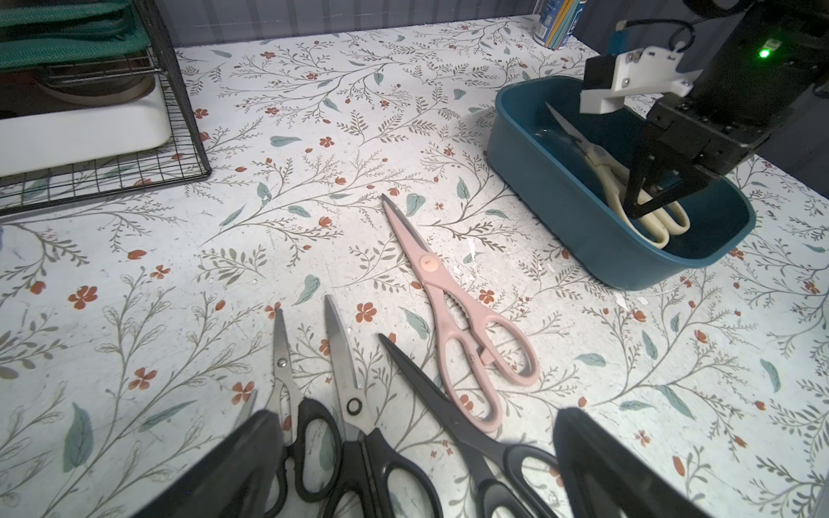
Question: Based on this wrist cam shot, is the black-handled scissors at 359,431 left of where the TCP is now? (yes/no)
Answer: Yes

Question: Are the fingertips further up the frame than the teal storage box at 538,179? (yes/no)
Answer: No

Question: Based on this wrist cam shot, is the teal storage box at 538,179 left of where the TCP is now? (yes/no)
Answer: No

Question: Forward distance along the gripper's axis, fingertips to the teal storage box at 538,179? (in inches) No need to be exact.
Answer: About 9 in

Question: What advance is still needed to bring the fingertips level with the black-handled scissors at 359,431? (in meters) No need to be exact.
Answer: About 0.06 m

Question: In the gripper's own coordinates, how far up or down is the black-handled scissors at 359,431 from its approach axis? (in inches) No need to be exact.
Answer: Down by 3 in

